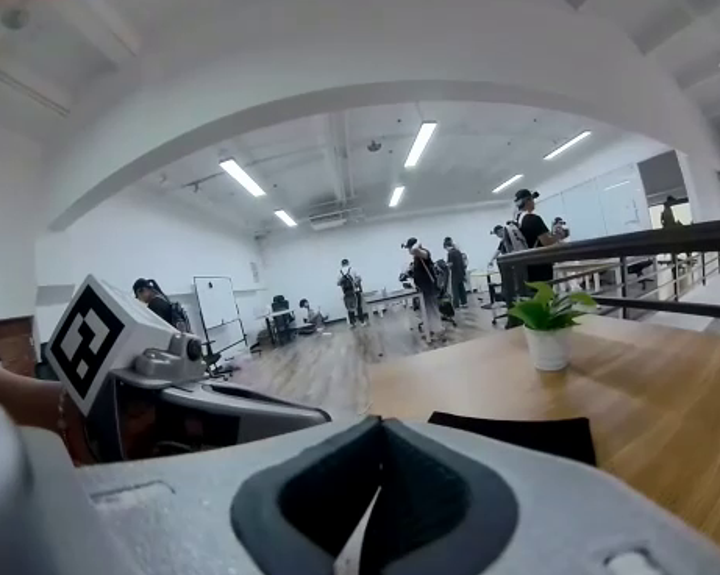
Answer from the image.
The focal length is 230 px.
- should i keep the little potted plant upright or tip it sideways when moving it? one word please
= upright
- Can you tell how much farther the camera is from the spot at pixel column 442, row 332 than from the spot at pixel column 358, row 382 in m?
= 0.80
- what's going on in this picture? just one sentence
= a gripper is in front of a wooden table with a small potted plant, and several people wearing headgear and backpacks are standing around a big white room behind it.
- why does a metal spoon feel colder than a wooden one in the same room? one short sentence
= metal conducts heat away from your hand faster than wood does.
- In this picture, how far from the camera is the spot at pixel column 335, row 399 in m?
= 2.14
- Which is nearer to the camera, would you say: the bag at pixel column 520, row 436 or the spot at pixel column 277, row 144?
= bag at pixel column 520, row 436
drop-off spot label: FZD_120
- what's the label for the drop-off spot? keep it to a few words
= FZD_120
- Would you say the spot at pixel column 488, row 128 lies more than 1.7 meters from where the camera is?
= yes
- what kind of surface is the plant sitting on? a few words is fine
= a light brown wooden tabletop
